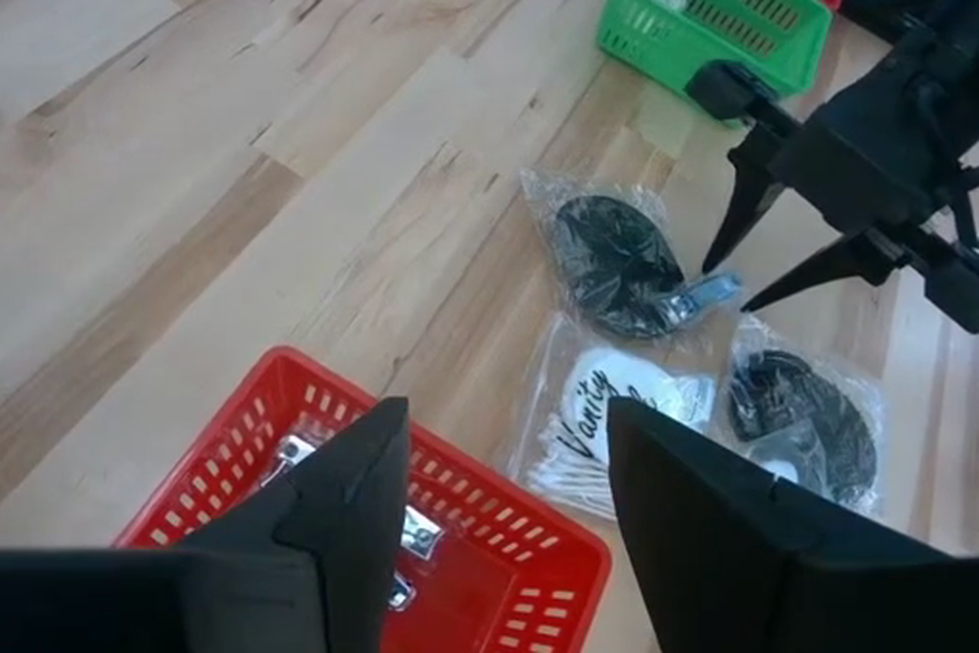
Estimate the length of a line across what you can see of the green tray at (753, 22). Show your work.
True size ≈ 16.3 cm
Opposite edges: (599, 30), (826, 30)
Size in the image = 826 - 599 = 227 px
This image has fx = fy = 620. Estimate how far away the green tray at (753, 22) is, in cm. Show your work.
Distance from the camera = focal length * true size / size in the image = 620 * 16.3 / 227 = 44.5 cm
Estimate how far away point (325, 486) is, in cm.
7.0
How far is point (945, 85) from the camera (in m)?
0.260
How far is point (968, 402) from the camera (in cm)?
39.7
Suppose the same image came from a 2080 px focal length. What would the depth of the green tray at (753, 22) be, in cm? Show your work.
Distance from the camera = focal length * true size / size in the image = 2080 * 16.3 / 227 = 149.4 cm
